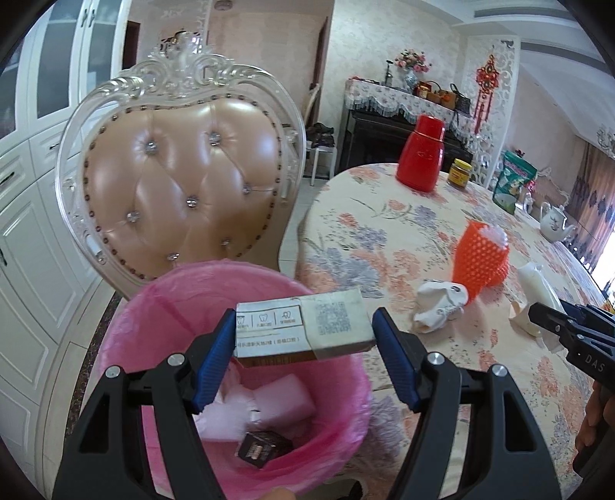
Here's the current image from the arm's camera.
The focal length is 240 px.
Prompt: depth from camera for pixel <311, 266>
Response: 0.341 meters

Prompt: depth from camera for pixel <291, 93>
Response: 3.226 meters

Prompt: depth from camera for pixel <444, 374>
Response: 0.063 meters

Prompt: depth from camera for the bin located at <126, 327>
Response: 0.180 meters

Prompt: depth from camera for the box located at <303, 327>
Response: 0.110 meters

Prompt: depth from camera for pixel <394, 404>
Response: 0.188 meters

